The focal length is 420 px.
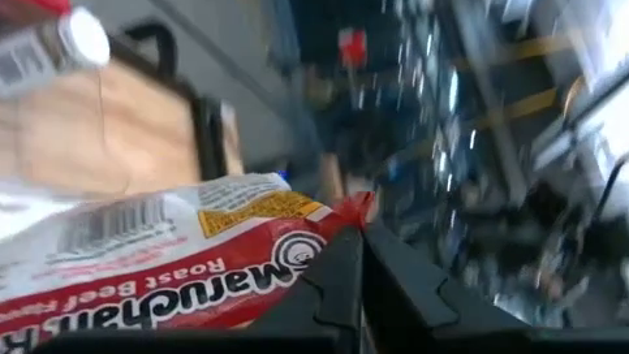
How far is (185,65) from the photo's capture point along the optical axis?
2.83 meters

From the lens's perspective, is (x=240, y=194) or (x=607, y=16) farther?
(x=607, y=16)

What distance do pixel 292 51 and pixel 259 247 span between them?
17.728 feet

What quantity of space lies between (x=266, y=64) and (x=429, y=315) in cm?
485.4

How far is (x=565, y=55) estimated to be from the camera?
4.07m

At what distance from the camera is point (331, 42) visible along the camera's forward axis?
203.21 inches

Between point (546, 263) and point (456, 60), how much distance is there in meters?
4.81

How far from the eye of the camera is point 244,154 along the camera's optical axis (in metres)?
3.43

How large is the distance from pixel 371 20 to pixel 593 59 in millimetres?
2460

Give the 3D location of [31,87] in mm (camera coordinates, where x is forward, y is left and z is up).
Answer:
(376, 251, 79)

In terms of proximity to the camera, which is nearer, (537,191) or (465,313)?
(465,313)

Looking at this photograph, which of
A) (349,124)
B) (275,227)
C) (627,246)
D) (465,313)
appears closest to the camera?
(465,313)

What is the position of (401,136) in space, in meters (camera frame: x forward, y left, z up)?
(4.869, -1.017, 0.479)

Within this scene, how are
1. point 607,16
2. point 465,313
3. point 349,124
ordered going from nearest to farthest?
point 465,313 → point 607,16 → point 349,124

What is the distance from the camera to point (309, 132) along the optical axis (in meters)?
5.13

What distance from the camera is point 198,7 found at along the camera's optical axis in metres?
3.28

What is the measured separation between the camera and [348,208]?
11.8cm

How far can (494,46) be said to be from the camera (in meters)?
4.73

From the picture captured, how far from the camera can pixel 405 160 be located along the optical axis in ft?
15.86

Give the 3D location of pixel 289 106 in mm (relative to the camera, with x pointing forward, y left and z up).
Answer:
(5203, 301, 878)

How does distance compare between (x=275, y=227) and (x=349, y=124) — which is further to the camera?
(x=349, y=124)

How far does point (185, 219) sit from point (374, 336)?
0.07 meters

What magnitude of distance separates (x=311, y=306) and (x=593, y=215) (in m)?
0.51
